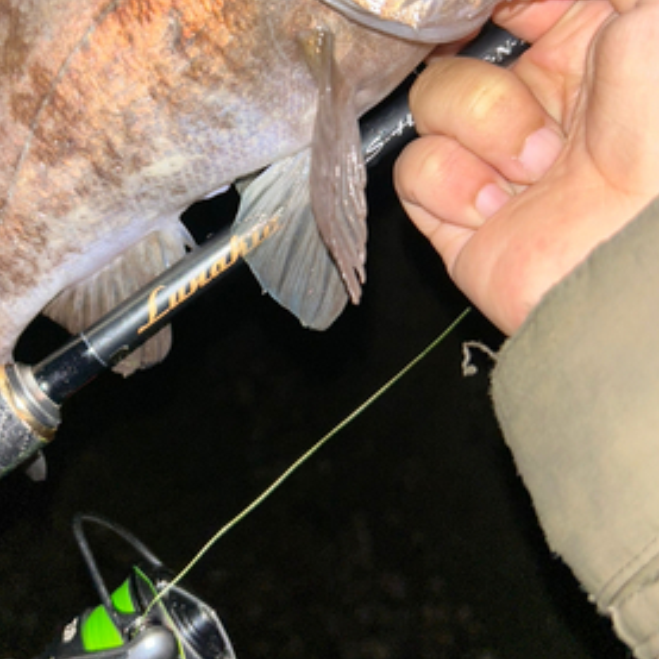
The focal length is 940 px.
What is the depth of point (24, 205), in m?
0.258
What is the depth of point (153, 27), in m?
0.235
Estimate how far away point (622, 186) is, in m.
0.238
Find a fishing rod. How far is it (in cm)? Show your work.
Location: (229, 248)
Opposite edges: (44, 391), (510, 34)
Size in pixels = sqrt((510 - 44)**2 + (391 - 34)**2) = 587 px
Physical size ~ 15.0 cm
Depth = focal length * physical size / size in pixels = 940 * 15.0 / 587 = 24.0 cm
